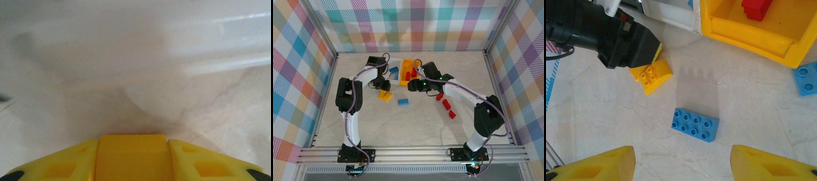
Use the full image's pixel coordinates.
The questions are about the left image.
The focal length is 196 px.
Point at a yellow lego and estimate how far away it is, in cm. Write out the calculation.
Location: (133, 167)
Opposite edges: (95, 164), (172, 164)
Span in pixels = 172 - 95 = 77 px
Real span ≈ 3.0 cm
Depth = focal length × real span / span in pixels = 196 × 3.0 / 77 = 7.6 cm
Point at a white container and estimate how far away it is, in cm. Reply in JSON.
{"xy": [215, 45], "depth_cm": 8.7}
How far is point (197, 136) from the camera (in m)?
0.102
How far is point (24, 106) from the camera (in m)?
0.091
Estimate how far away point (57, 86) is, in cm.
8.9
